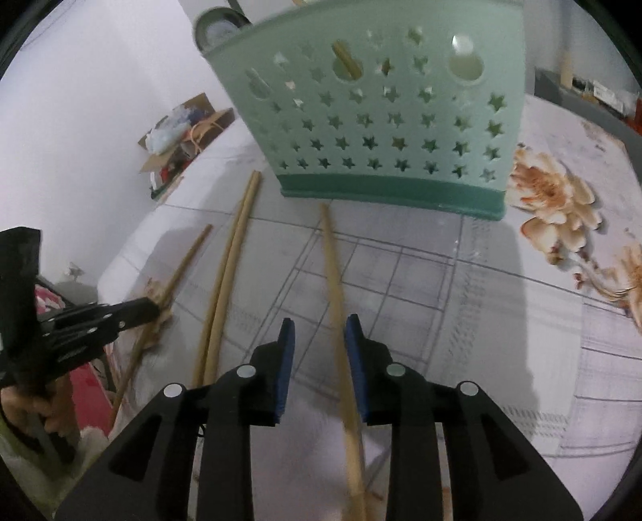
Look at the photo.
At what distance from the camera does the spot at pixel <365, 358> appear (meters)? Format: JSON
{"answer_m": 0.086}

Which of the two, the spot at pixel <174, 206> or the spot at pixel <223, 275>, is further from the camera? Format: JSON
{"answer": "spot at pixel <174, 206>"}

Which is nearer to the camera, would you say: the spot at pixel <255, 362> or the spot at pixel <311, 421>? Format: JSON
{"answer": "spot at pixel <255, 362>"}

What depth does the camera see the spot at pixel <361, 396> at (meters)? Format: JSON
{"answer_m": 0.072}

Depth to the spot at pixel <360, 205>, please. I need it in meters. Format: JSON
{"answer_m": 0.180}

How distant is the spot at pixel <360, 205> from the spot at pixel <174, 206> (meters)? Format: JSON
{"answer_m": 0.260}

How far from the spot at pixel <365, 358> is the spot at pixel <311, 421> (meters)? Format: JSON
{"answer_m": 0.059}

